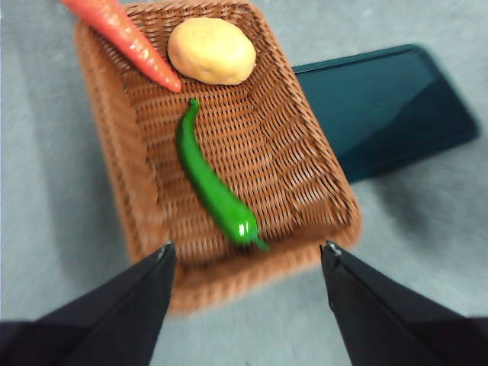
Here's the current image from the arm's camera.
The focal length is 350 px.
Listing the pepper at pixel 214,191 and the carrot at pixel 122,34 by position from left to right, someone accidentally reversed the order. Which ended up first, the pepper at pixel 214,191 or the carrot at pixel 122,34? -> the pepper
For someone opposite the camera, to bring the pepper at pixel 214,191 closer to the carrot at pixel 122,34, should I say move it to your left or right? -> right
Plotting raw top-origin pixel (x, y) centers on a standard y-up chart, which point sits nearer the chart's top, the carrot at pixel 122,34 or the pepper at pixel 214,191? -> the pepper
